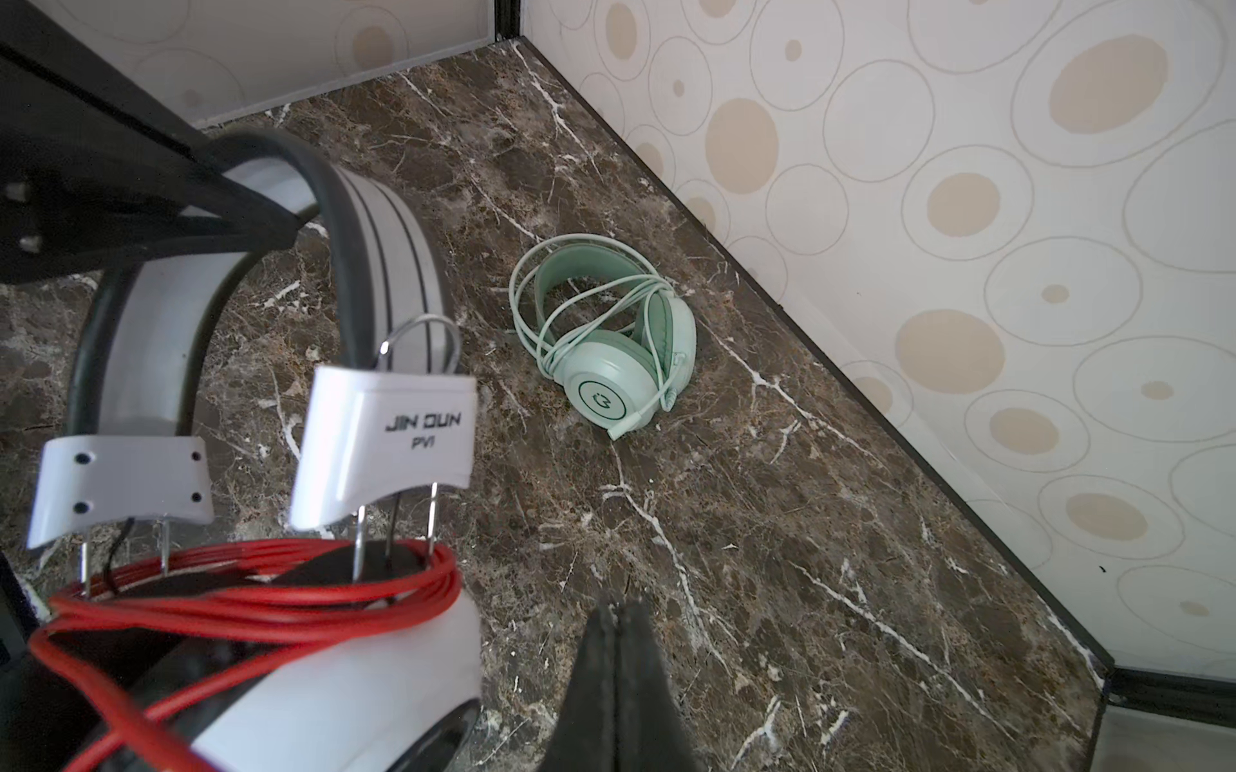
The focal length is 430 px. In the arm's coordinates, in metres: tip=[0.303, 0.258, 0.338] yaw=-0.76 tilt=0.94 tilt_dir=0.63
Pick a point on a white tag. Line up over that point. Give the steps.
White tag: pixel (388, 424)
Going straight down, the gripper lands at: (523, 612)
Error right in the image ≈ -0.054 m
Error up in the image ≈ 0.041 m
Image right, in the arm's axes = (cos(yaw), sin(yaw)) = (cos(-0.76), sin(-0.76)) = (0.725, -0.689)
Image up, in the arm's axes = (-sin(yaw), cos(yaw)) = (0.689, 0.725)
Move = error right × image right + error up × image up = -0.054 × (0.725, -0.689) + 0.041 × (0.689, 0.725) = (-0.011, 0.067) m
New position = tip + move = (0.303, 0.258) + (-0.011, 0.067) = (0.292, 0.325) m
Distance to move = √((-0.011)² + 0.067²) = 0.068 m
Lined up before the move (within 0.02 m)? 0.068 ≥ 0.02, so no
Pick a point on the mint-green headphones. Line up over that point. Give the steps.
Mint-green headphones: pixel (620, 371)
Going straight down, the gripper lands at: (523, 612)
Error right in the image ≈ 0.063 m
Error up in the image ≈ 0.177 m
Image right, in the arm's axes = (cos(yaw), sin(yaw)) = (cos(-0.76), sin(-0.76)) = (0.725, -0.689)
Image up, in the arm's axes = (-sin(yaw), cos(yaw)) = (0.689, 0.725)
Move = error right × image right + error up × image up = 0.063 × (0.725, -0.689) + 0.177 × (0.689, 0.725) = (0.168, 0.085) m
New position = tip + move = (0.303, 0.258) + (0.168, 0.085) = (0.471, 0.343) m
Distance to move = √(0.168² + 0.085²) = 0.188 m
Lined up before the move (within 0.02 m)? 0.188 ≥ 0.02, so no
